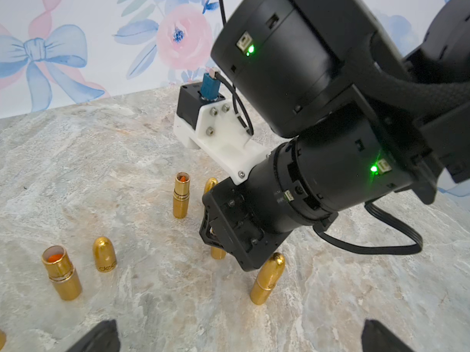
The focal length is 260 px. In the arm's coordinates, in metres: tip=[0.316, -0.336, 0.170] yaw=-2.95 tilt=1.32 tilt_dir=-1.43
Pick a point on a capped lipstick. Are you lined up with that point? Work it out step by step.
Capped lipstick: pixel (267, 279)
Going straight down, the gripper lands: below the picture
Offset right in the picture ≈ 0.048 m
Offset up in the picture ≈ 0.089 m
Picture right, in the arm's axes = (cos(yaw), sin(yaw)) = (cos(-2.95), sin(-2.95)) = (-0.982, -0.190)
Picture up, in the arm's axes = (-sin(yaw), cos(yaw)) = (0.190, -0.982)
Move = offset right × picture right + offset up × picture up = 0.048 × (-0.982, -0.190) + 0.089 × (0.190, -0.982) = (-0.030, -0.097) m
Target = tip + move = (0.316, -0.336) + (-0.030, -0.097) = (0.286, -0.433) m
Length of the move = √((-0.030)² + (-0.097)²) = 0.102 m
Lined up (within 0.02 m)? 0.102 ≥ 0.02, so no
